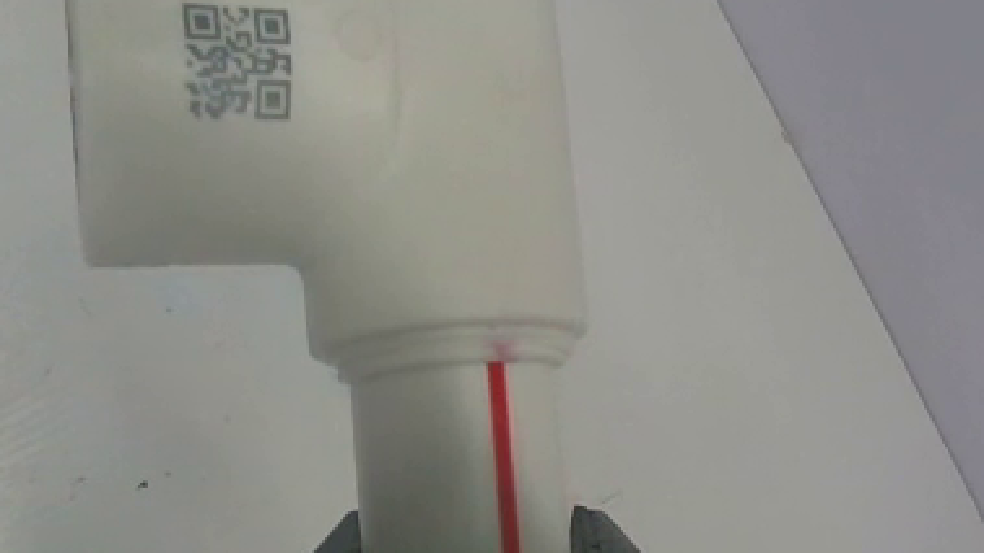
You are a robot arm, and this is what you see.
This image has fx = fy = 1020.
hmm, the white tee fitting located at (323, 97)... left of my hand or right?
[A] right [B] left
[B]
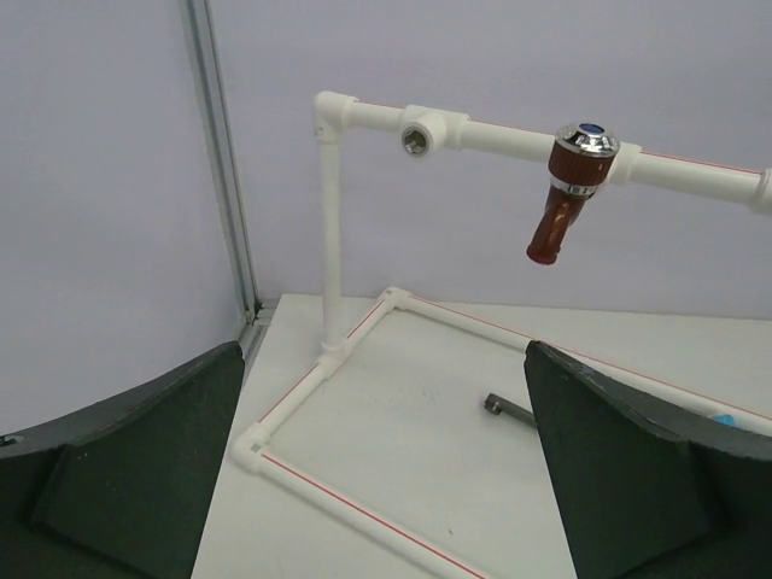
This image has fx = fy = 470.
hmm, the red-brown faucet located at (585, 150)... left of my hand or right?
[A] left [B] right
[B]
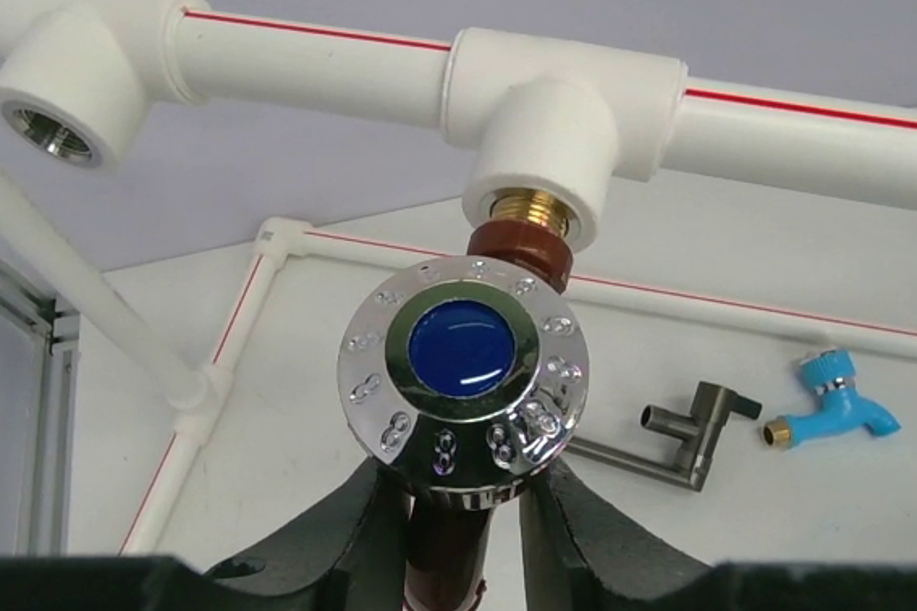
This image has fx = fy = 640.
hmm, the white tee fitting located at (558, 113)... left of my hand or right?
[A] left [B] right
[B]
